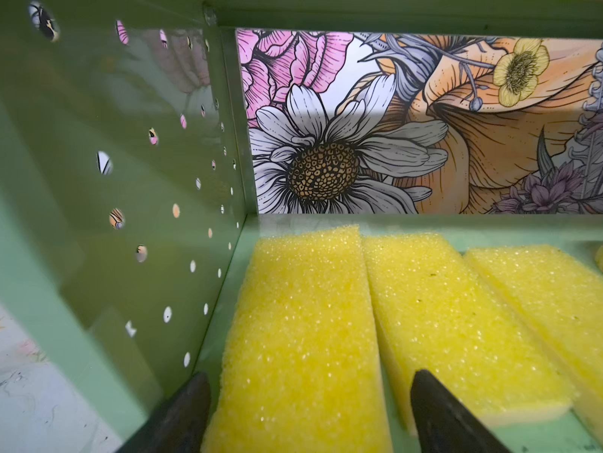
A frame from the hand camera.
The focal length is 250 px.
### Looking at this photo, what's the depth of the surface at (22, 202)?
Approx. 4.3 cm.

### Which is closer: the surface at (261, 83), the end yellow sponge at (300, 313)?
The end yellow sponge at (300, 313).

### Depth estimate for the surface at (202, 308), please.
Approx. 14.2 cm.

